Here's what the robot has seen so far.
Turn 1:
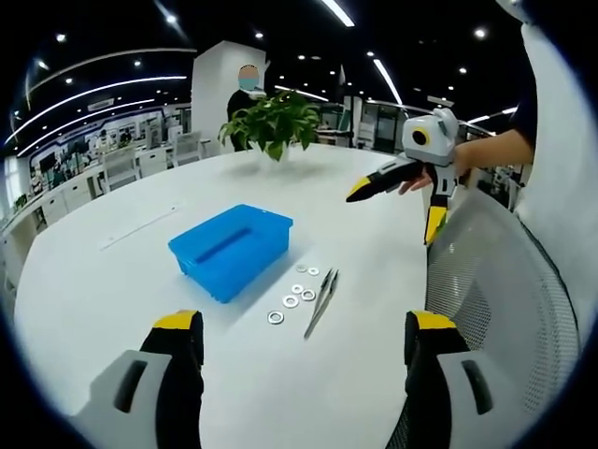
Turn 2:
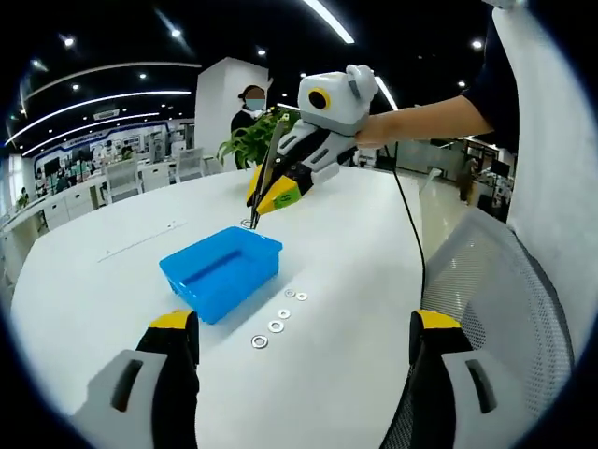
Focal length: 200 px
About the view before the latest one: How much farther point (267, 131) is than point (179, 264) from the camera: 0.377 metres.
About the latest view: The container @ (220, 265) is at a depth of 0.324 metres.
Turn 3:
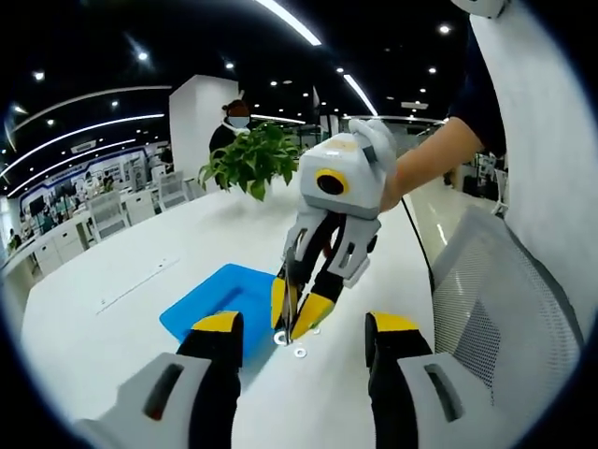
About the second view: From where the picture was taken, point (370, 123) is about 0.218 metres away.
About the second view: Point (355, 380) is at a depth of 0.152 metres.
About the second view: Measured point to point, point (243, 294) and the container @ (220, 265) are 0.098 metres apart.
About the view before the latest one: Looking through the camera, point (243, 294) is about 0.255 metres away.
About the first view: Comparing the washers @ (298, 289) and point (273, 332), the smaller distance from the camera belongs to point (273, 332).
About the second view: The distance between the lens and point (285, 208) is 0.616 metres.
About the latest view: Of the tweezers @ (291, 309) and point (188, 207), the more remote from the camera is point (188, 207).
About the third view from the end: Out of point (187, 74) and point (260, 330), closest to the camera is point (260, 330).
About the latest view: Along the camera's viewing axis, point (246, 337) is 0.212 metres out.
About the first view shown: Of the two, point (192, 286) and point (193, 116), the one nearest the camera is point (192, 286).
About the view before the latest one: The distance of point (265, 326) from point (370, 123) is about 0.290 metres.
